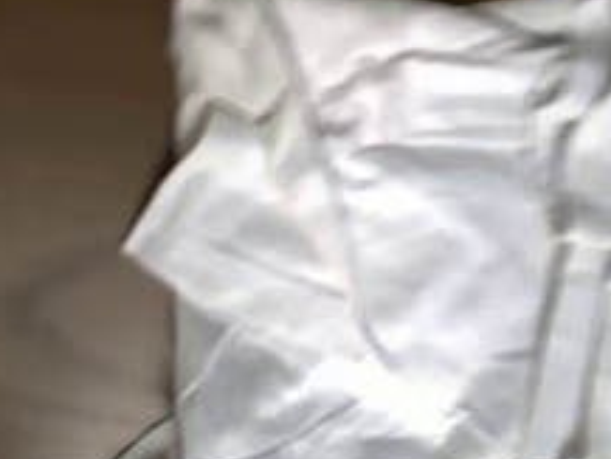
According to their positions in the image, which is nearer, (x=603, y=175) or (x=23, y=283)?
(x=23, y=283)

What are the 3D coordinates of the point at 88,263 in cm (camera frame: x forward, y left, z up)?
(34.5, 8.3, -1.3)

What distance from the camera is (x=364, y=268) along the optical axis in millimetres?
360

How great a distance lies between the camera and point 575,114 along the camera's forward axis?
1.213ft

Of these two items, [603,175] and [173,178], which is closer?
[173,178]

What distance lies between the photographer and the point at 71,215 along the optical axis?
0.340m

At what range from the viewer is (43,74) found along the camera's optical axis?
0.328 metres

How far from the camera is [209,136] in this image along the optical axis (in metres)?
0.339

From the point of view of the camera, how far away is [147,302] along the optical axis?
0.352 m

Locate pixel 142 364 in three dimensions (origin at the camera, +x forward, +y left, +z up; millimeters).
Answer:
(357, 65, -53)

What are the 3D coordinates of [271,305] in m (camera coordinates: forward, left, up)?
(0.344, 0.014, -0.028)

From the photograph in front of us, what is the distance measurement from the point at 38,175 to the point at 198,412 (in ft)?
0.355

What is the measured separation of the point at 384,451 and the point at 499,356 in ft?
0.193

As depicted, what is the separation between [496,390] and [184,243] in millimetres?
139

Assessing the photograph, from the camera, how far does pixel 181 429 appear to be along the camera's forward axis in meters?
0.353

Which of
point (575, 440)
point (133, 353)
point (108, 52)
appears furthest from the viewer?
point (575, 440)

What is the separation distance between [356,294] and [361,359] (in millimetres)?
24

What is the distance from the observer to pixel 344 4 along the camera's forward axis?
13.53 inches

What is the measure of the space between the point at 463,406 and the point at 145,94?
0.176 meters

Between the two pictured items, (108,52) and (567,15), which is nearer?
(108,52)

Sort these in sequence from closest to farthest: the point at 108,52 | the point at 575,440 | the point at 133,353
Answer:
the point at 108,52
the point at 133,353
the point at 575,440

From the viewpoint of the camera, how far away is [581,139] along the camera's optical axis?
0.372 meters
